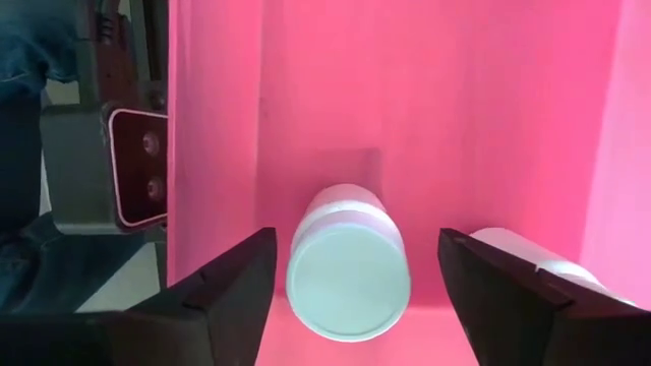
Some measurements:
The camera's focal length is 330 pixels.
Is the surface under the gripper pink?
Yes, the surface under the gripper is pink.
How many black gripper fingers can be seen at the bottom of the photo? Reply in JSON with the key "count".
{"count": 2}
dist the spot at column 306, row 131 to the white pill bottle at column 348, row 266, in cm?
8.2 cm
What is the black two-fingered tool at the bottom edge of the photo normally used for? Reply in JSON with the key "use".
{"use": "gripping and picking up objects"}
